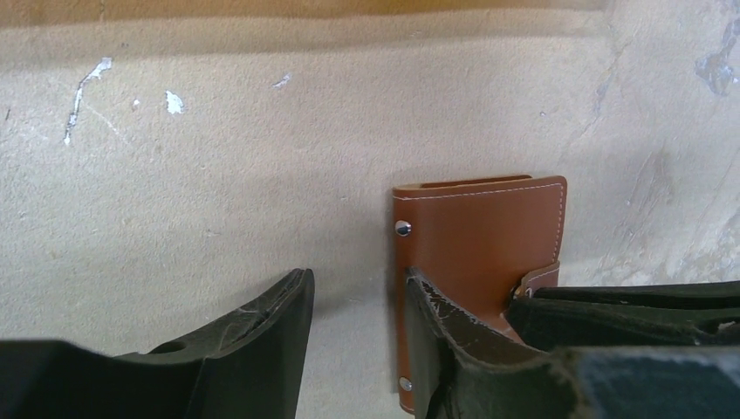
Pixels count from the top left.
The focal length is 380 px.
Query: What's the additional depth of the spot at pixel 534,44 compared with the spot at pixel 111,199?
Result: 0.040 meters
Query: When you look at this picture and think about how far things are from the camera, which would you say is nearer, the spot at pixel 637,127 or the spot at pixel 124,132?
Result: the spot at pixel 124,132
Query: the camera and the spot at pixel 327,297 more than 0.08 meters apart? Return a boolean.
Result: true
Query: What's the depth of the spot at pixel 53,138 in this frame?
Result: 0.115 meters
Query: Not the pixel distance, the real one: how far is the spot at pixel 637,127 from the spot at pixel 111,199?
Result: 0.240 meters
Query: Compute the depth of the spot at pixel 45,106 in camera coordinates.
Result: 0.113 meters
